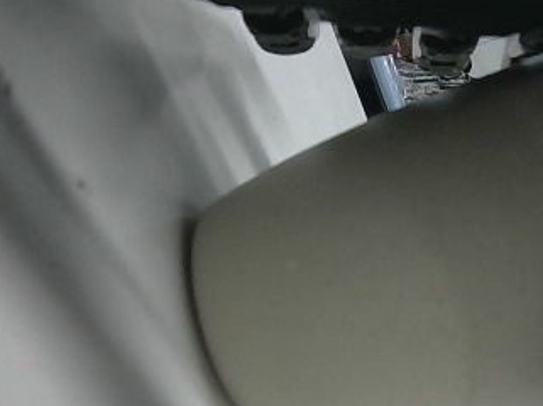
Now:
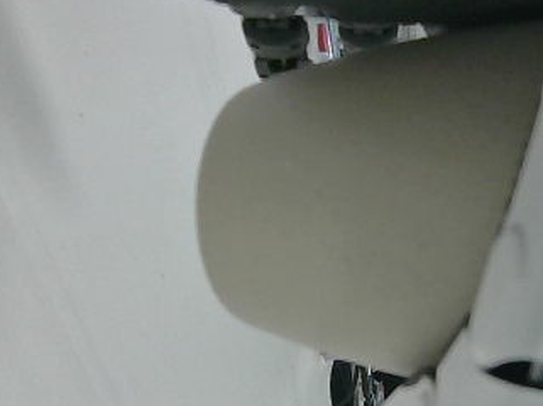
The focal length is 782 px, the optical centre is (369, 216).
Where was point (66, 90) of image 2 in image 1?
hidden
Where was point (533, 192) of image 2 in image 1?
moved
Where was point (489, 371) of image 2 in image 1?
on the gripper
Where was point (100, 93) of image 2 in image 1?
hidden
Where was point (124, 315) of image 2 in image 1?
out of view
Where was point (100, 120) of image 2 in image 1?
hidden
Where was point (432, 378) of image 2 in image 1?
on the gripper
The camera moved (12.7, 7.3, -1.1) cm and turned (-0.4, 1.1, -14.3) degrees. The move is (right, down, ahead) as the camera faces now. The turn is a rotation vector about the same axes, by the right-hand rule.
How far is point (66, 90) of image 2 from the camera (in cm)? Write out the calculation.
Same point in image 1: hidden, so can't triangulate
Depth ≈ 37.7 cm
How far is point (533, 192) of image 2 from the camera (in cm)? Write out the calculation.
Same point in image 1: it moved, so can't triangulate
Depth ≈ 8.2 cm
